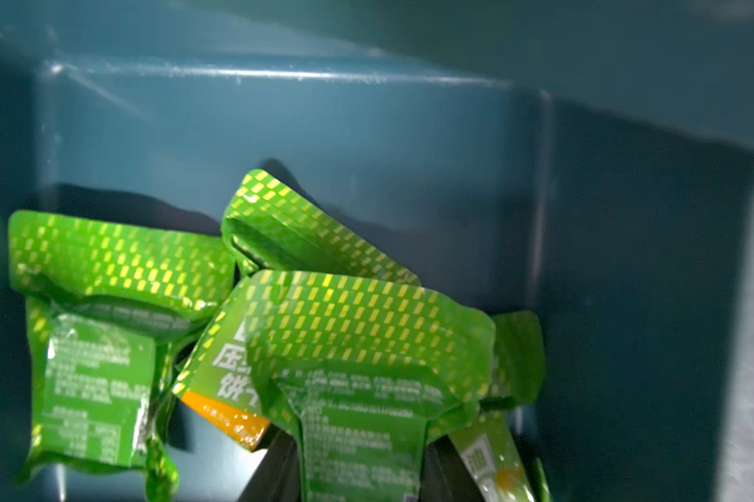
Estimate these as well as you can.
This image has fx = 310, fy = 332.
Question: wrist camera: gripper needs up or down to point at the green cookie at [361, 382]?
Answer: Up

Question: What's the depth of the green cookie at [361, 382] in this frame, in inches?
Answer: 2.9 inches

